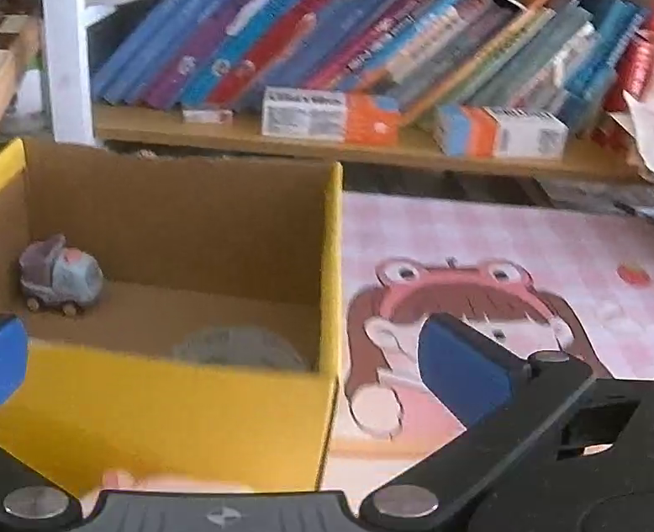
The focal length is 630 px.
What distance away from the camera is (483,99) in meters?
0.683

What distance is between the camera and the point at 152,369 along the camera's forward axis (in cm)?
24.2

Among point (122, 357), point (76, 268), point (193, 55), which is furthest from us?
point (193, 55)

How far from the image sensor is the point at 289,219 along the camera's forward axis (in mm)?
437

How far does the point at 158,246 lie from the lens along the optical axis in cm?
45.3

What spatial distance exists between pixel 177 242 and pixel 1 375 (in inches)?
13.50

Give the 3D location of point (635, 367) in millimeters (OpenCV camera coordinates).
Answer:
(240, 85, 443)

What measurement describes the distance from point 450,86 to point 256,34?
22.4 cm

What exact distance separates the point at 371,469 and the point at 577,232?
38.0 centimetres

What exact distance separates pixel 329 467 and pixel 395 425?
5.4 cm

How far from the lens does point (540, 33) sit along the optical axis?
2.114 feet

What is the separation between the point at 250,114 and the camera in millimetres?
684

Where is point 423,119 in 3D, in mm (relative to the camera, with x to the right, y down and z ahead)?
(111, -161, 694)

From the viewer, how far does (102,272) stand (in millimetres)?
468

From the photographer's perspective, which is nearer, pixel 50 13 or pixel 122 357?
pixel 122 357

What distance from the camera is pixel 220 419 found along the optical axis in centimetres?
25.7

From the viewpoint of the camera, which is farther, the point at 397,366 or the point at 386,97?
the point at 386,97

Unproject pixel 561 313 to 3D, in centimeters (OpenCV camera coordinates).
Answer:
(19.5, 4.4, 49.6)

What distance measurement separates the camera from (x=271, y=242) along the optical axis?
448 mm

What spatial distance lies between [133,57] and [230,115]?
0.133 m

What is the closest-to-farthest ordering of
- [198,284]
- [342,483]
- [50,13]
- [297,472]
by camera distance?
[297,472], [342,483], [198,284], [50,13]

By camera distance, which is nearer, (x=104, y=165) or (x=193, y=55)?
(x=104, y=165)

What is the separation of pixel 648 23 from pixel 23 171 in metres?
0.700
